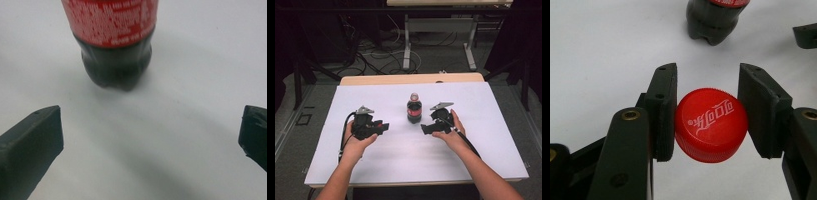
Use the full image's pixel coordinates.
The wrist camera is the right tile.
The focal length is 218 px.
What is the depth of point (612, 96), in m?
0.21
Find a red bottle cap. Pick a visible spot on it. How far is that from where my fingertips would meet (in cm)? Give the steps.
Where the fingertips would meet: at (711, 94), depth: about 11.4 cm
Red bottle cap: at (711, 125), depth: about 8.9 cm
Ahead = object depth - fingertip depth = 8.9 - 11.4 = -2.5 cm
Right of the fingertips: about -0.2 cm
Down from the fingertips: about 1.1 cm
Straight-line distance = sqrt(ahead^2 + right^2 + down^2) = sqrt((-2.5)^2 + (-0.2)^2 + 1.1^2) = 2.7 cm
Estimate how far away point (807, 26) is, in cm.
20.3
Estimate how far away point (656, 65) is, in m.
0.24
